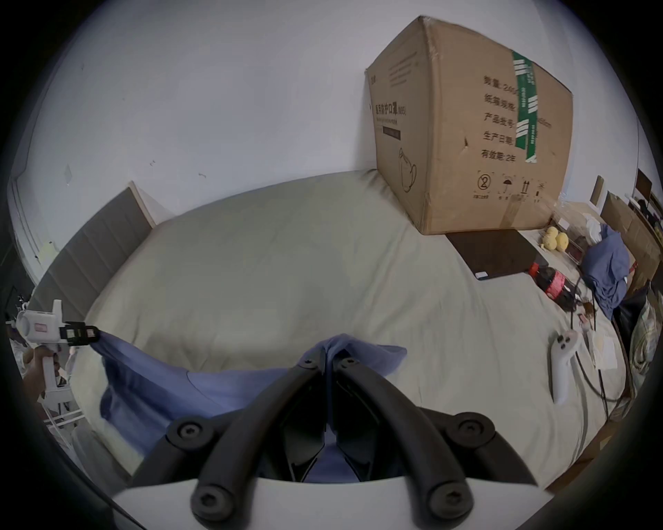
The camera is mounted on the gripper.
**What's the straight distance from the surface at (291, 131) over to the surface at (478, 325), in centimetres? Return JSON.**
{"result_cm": 97.8}

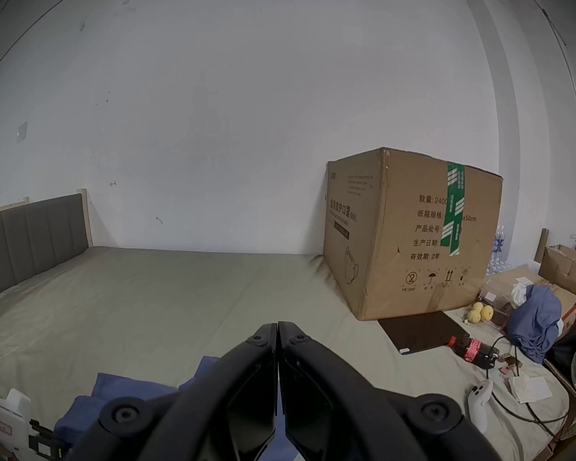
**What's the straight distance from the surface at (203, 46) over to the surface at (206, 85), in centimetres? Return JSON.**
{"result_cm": 27.3}

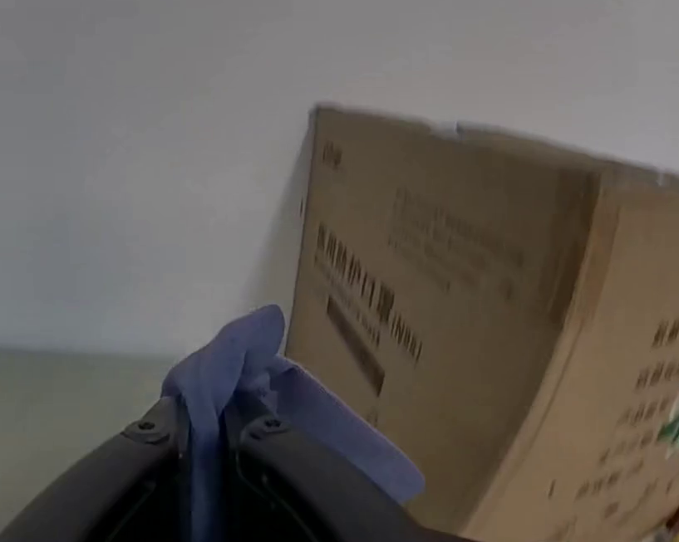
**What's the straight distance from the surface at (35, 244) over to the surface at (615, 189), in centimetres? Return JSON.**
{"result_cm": 82.9}

